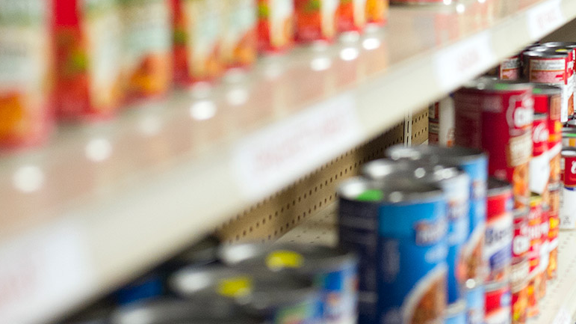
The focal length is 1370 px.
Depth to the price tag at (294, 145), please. 0.775 m
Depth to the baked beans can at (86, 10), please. 0.746 m
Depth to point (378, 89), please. 0.871 m
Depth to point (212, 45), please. 0.843 m
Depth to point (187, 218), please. 0.688 m
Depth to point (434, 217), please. 0.921 m
